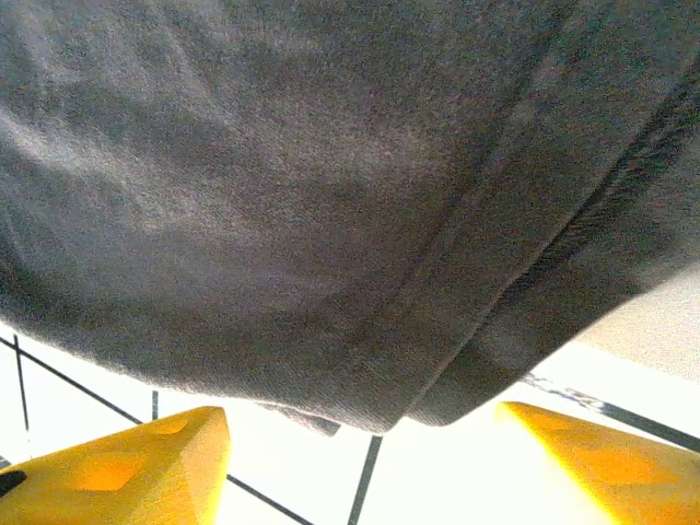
Looking at this photo, would you say pixel (570, 431) is nearer to the camera than pixel (605, 317)? Reply YES or NO.
YES.
Looking at this photo, would you say pixel (47, 196) is nearer to the camera than pixel (637, 212)? Reply YES or NO.
NO.
Looking at this photo, would you say pixel (25, 47) is nearer to the camera than pixel (489, 146)? Reply YES or NO.
NO.
Depth of pixel (506, 308) from the viewer, in centimetres?
Roughly 10.8 centimetres.
how far apart pixel (47, 196) and pixel (637, 212)
(Unit: centimetres)
Roughly 19.6 centimetres.
